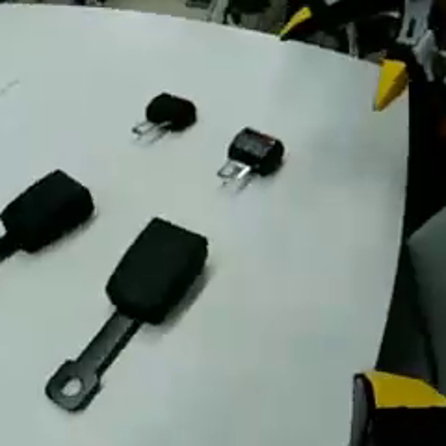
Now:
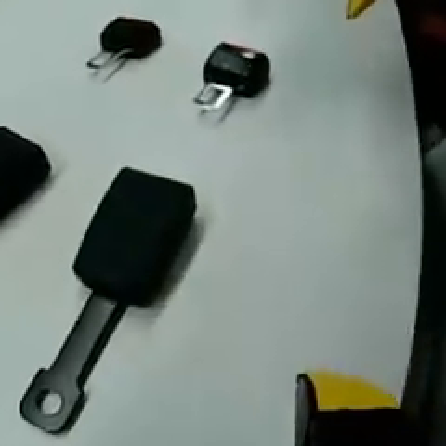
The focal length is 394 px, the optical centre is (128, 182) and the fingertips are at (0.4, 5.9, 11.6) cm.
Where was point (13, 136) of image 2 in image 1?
[68, 179]
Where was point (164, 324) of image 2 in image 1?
[171, 341]
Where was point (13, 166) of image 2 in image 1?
[64, 203]
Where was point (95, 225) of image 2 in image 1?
[127, 258]
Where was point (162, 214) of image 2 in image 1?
[181, 257]
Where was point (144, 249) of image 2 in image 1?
[163, 281]
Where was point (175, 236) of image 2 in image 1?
[188, 276]
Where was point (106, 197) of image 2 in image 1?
[139, 238]
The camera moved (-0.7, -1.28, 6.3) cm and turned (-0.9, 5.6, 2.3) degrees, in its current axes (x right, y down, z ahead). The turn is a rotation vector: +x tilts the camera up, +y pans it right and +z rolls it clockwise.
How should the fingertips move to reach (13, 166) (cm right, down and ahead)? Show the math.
Match in image 1: (64, 203)
Lens distortion: too large to triangulate
Depth ≈ 25.1 cm
Right of the camera ≈ -7.5 cm
Down from the camera ≈ -1.1 cm
Offset = (right, down, depth) - fingertips = (-7.5, -1.1, 25.1) - (0.4, 5.9, 11.6) = (-7.9, -7.0, 13.5) cm
Between the fingers? no
